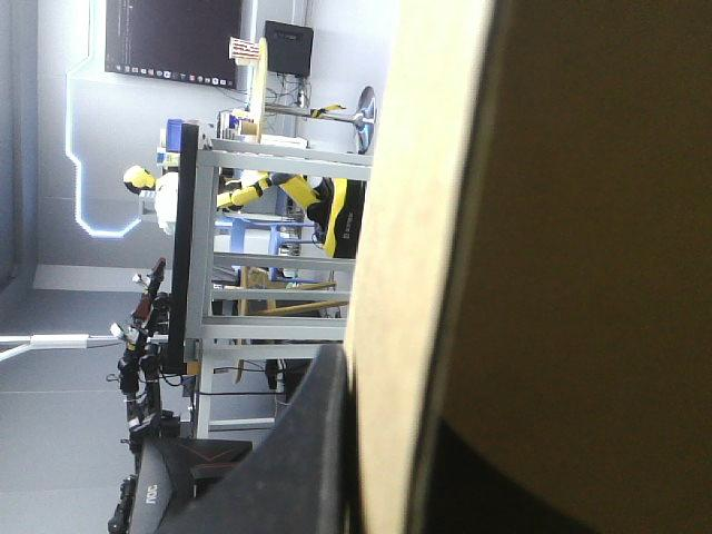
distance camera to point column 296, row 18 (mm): 6120
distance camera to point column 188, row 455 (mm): 1901
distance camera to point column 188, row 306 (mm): 1843
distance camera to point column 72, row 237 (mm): 6188
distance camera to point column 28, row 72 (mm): 5662
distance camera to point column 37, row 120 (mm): 5825
